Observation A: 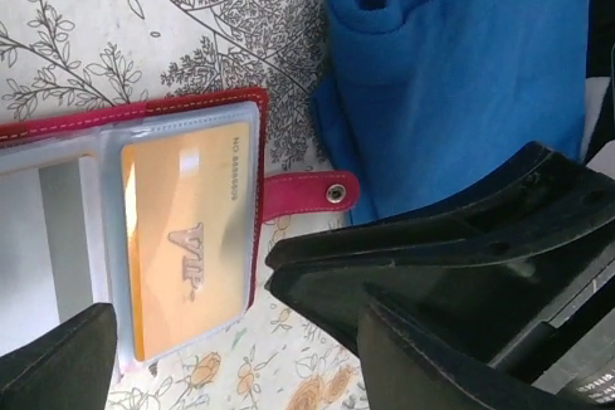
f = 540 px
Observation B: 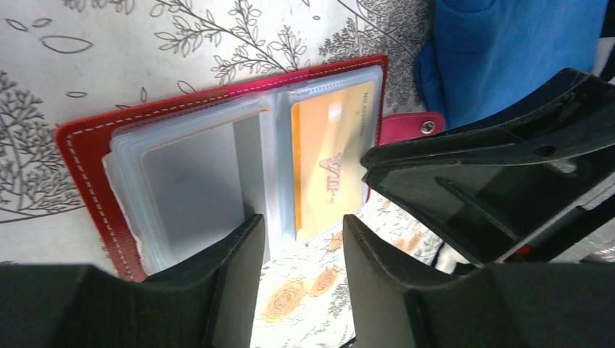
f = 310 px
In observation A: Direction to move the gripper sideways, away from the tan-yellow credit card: right.
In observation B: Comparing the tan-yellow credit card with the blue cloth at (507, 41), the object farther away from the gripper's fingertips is the blue cloth.
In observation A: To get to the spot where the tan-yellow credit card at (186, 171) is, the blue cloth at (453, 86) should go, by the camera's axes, 126 mm to the left, 55 mm down and 87 mm back.
